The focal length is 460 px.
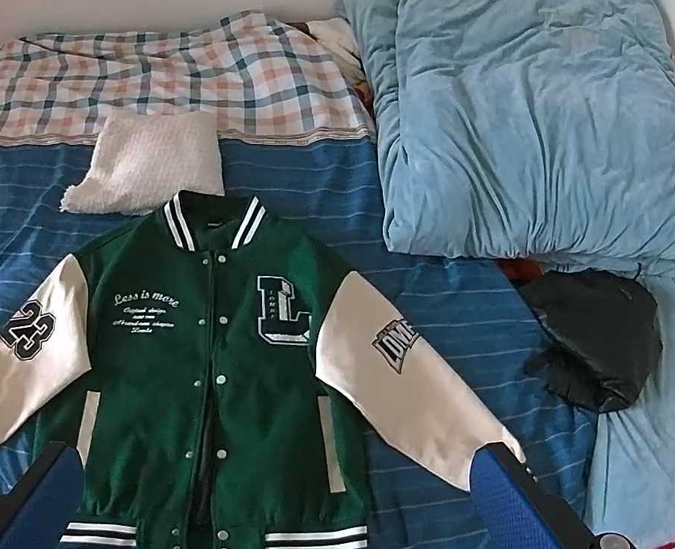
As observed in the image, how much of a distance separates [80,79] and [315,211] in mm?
739

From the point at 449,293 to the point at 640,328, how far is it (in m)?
0.373

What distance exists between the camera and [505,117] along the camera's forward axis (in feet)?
2.647

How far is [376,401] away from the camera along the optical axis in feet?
2.147

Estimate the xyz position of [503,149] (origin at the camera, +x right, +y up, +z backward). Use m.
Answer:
(0.304, 0.227, -0.782)

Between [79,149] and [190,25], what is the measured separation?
0.559 m

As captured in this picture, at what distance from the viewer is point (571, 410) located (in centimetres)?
69.7

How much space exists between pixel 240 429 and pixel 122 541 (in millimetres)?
227

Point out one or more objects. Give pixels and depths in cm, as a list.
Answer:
- folded white cloth (147, 171): 79.6 cm
- light blue duvet (534, 120): 79.2 cm

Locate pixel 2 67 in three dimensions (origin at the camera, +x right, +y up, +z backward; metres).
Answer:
(-0.928, 0.628, -0.972)

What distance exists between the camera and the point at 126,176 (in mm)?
790

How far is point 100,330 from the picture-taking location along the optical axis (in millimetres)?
658

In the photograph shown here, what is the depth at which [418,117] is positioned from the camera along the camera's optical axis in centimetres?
84.6

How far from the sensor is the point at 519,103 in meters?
0.815

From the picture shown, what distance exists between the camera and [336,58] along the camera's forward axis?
1.069m

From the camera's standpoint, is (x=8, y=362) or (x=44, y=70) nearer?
(x=8, y=362)

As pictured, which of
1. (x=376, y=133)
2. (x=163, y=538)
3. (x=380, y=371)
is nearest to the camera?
(x=163, y=538)

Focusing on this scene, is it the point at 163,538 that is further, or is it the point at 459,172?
the point at 459,172
